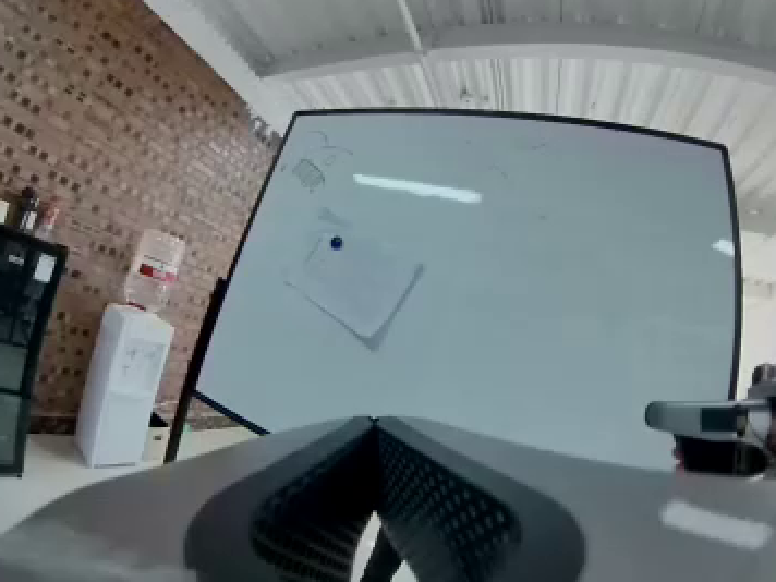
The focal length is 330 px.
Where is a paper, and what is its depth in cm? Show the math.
Location: (349, 275)
Opposite edges: (327, 313), (375, 240)
Span in the image = √((375 − 327)² + (313 − 240)²) = 87 px
Real span ≈ 19.8 cm
Depth = focal length × real span ÷ span in the image = 330 × 19.8 ÷ 87 = 75.1 cm
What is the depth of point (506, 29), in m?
1.380
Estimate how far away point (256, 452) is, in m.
0.078
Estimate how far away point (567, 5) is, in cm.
116.3
